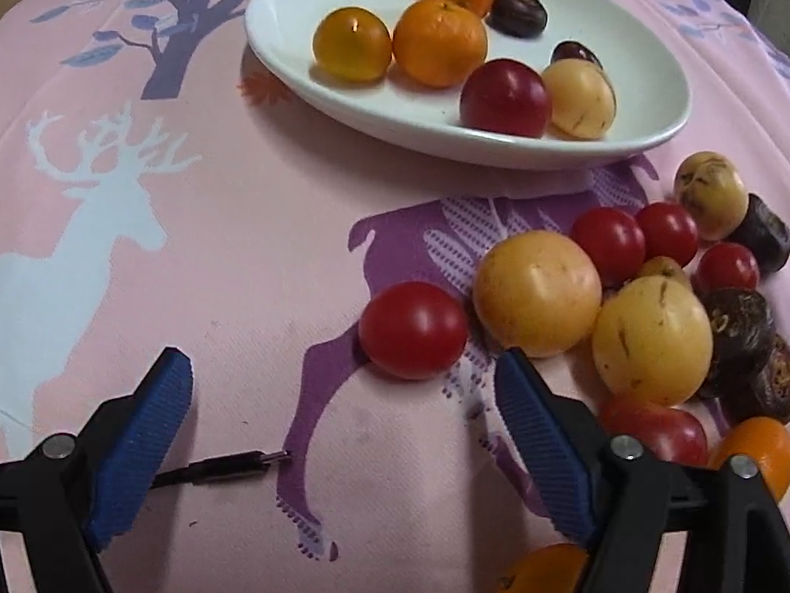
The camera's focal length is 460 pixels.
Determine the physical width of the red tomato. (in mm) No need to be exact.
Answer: 31 mm
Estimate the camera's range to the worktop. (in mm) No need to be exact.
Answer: 158 mm
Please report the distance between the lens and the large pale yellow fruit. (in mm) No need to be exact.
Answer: 126 mm
